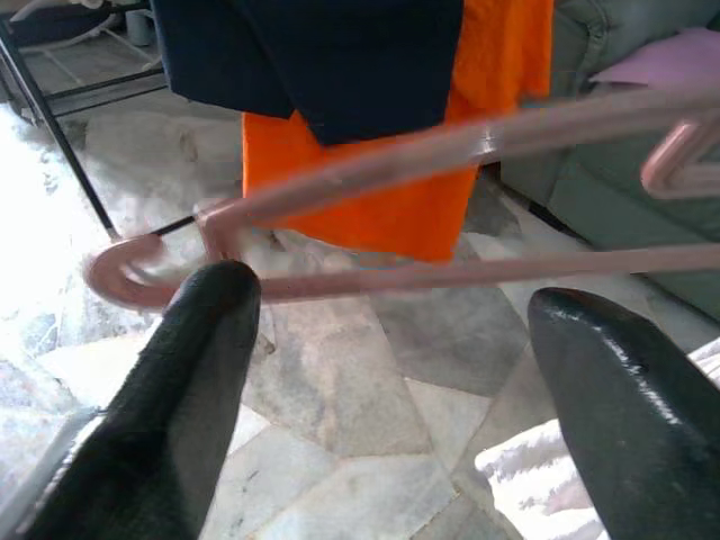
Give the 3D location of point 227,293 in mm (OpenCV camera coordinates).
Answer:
(-25, 5, 84)

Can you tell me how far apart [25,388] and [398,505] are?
26.00 inches

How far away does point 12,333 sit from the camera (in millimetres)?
845

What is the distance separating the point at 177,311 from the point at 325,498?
0.714 metres

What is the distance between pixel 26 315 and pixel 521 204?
1.176m

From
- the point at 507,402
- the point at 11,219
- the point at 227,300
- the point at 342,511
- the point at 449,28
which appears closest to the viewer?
the point at 227,300

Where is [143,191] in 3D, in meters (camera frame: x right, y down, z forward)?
(-0.553, -0.192, 1.132)

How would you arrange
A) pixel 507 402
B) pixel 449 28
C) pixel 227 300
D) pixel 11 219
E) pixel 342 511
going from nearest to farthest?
pixel 227 300, pixel 449 28, pixel 342 511, pixel 507 402, pixel 11 219

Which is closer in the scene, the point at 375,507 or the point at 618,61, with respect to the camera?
the point at 375,507

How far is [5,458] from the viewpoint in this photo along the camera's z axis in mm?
699

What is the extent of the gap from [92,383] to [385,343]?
529 millimetres

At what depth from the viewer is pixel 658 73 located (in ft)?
2.703

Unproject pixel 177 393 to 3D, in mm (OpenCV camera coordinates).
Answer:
(-25, 17, 61)

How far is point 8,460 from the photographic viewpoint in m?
0.698

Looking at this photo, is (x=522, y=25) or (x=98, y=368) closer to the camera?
(x=522, y=25)

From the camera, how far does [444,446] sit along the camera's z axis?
0.774 metres

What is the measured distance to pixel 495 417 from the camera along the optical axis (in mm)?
823

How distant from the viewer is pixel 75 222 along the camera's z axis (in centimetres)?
104.6

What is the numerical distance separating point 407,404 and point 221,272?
0.771 metres

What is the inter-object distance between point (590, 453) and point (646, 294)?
3.836 ft

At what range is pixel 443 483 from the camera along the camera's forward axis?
733 millimetres

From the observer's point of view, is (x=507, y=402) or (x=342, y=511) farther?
(x=507, y=402)

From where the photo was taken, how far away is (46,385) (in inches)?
30.84
